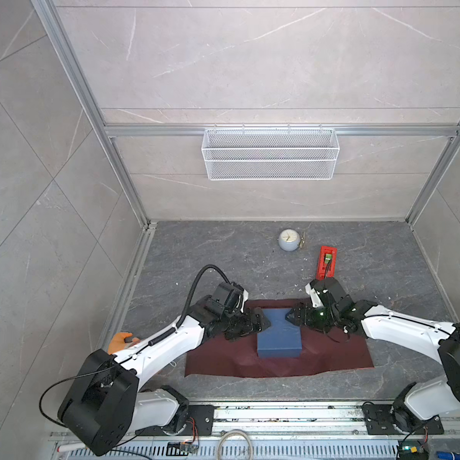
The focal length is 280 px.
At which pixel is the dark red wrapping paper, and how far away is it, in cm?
(295, 304), 79.9 cm
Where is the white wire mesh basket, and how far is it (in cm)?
(223, 158), 95.2 cm
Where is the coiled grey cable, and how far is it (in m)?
(224, 433), 0.726 m
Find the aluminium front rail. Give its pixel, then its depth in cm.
(272, 431), 74.2 cm
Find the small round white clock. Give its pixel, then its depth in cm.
(289, 239), 111.0 cm
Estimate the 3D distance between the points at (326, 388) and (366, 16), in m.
1.007
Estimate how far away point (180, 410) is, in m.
0.655
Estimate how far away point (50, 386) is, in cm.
40.8
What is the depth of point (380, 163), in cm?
104.1
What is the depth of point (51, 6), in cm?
68.7
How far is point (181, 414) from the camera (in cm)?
65.8
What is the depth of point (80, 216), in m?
0.842
